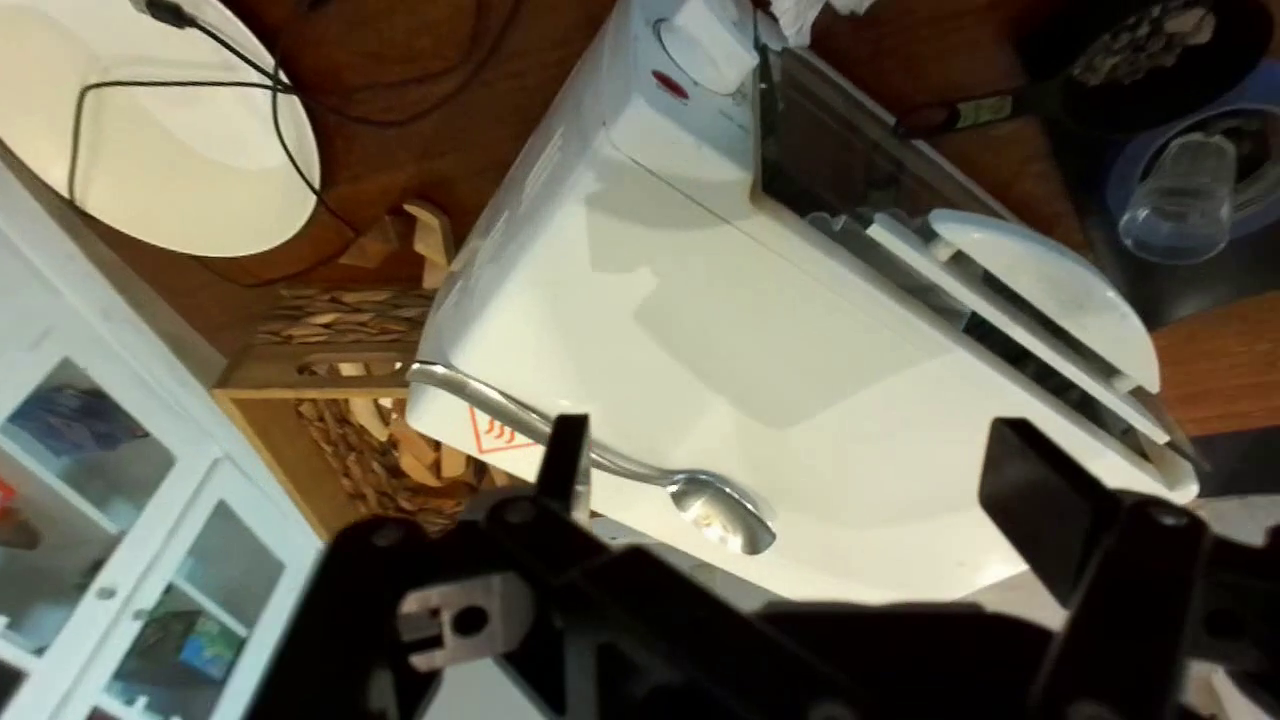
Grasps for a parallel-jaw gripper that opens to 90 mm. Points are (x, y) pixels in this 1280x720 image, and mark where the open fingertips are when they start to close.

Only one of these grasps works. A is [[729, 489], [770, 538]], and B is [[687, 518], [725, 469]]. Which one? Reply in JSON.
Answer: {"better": "B", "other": "finger_hits_object"}

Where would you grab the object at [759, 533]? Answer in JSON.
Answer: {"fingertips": [[677, 520], [751, 467]]}

